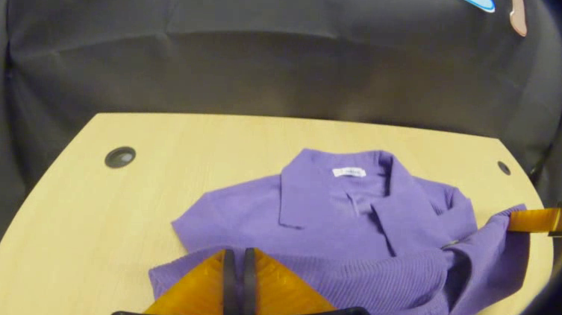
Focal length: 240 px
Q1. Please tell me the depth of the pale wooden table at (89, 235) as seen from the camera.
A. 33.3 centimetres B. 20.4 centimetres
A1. B

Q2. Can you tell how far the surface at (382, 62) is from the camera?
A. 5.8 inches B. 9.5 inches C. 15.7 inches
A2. C

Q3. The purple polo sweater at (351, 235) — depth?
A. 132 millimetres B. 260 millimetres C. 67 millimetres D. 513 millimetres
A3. B

